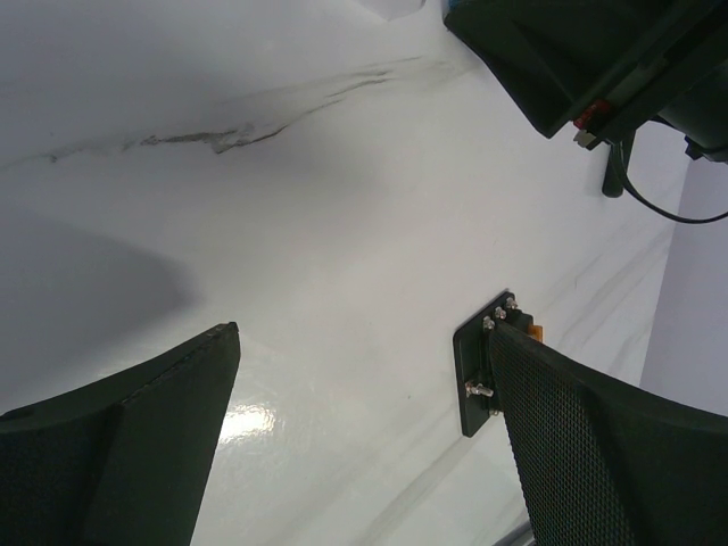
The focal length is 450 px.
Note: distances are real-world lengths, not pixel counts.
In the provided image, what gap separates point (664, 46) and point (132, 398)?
0.662 feet

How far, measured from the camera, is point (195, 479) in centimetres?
11.5

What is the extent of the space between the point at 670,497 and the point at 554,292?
345 millimetres

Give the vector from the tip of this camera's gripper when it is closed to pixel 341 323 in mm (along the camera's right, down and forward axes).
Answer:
(-5, 5, 65)

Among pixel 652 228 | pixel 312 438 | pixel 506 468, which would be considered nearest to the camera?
pixel 312 438

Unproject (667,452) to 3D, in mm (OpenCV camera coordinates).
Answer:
(43, 25, 62)

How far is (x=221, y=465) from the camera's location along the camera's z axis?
0.182 metres

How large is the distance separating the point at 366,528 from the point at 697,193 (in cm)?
68.3

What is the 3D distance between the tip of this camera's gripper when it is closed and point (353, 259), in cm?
6.7

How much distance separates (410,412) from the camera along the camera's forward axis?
26.6 cm

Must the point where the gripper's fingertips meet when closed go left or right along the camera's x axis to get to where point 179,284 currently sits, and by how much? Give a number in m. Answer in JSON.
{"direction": "left", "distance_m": 0.059}

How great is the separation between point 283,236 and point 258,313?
0.109 ft

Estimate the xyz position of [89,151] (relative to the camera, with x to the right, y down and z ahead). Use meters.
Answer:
(-0.081, -0.036, 0.131)

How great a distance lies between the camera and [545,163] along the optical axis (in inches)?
12.96

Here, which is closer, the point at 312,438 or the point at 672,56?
the point at 672,56

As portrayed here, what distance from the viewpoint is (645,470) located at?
6.7cm

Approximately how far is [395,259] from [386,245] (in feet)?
0.037

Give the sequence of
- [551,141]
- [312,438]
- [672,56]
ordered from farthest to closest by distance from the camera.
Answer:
1. [551,141]
2. [312,438]
3. [672,56]

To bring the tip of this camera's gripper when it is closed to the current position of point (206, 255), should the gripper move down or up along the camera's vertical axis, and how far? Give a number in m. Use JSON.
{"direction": "up", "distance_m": 0.025}

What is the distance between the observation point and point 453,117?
9.61 inches

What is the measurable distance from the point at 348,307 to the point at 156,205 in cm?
10.0

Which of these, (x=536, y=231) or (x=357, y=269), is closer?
(x=357, y=269)

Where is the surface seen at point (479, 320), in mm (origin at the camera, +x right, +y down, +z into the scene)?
(76, 30, 294)

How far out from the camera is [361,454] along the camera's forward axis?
24.2cm

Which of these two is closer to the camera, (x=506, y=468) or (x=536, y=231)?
(x=536, y=231)

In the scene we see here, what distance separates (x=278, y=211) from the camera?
17.9cm

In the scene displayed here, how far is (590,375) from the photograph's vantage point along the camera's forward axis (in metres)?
0.096
